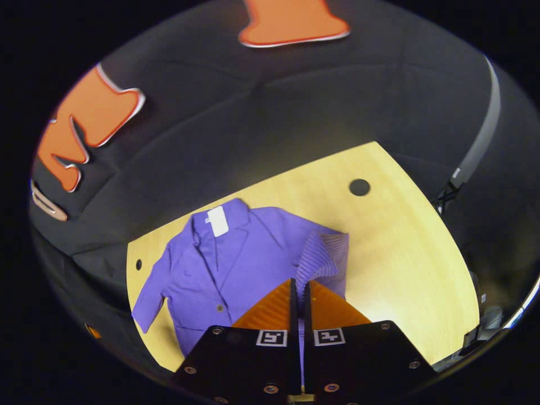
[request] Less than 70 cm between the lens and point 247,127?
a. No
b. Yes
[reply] b. Yes
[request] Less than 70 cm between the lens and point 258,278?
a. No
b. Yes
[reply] b. Yes
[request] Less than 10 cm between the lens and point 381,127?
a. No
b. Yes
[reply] a. No
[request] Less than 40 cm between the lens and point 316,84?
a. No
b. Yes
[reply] b. Yes
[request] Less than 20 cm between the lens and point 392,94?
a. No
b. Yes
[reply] a. No
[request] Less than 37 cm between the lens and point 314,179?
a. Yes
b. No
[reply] b. No
